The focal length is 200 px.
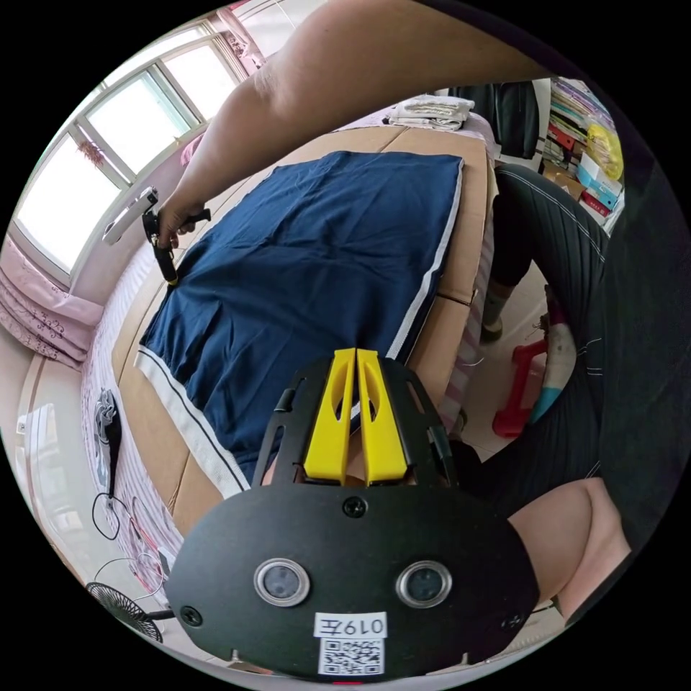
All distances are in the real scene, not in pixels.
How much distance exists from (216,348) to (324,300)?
30.8 cm

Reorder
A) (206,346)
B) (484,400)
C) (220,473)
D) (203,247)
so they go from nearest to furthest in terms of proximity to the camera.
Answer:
1. (220,473)
2. (206,346)
3. (203,247)
4. (484,400)

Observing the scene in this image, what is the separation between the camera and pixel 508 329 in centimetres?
132.2

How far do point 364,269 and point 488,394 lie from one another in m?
1.359

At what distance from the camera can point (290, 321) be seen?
0.418 meters

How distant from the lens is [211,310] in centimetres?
50.3

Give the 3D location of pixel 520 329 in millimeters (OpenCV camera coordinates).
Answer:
(1387, -183, 1287)

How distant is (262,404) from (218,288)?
0.396 m

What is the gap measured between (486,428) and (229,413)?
59.09 inches

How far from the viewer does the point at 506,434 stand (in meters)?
1.024

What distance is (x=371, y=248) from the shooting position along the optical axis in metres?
0.427

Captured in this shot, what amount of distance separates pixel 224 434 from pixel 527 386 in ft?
5.554

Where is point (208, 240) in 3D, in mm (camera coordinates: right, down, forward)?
(-641, -507, 701)

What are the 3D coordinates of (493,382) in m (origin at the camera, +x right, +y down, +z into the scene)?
(1.052, 0.224, 1.253)

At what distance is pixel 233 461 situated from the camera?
0.368 metres

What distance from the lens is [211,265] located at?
1.929 feet

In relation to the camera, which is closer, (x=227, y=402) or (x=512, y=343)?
(x=227, y=402)

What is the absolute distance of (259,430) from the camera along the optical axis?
1.213 ft

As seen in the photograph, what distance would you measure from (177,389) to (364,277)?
0.613m

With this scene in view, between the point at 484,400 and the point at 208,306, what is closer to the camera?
the point at 208,306

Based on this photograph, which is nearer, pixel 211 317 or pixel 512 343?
pixel 211 317

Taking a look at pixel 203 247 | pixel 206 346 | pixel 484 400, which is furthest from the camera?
pixel 484 400

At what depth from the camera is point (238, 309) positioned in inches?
18.25
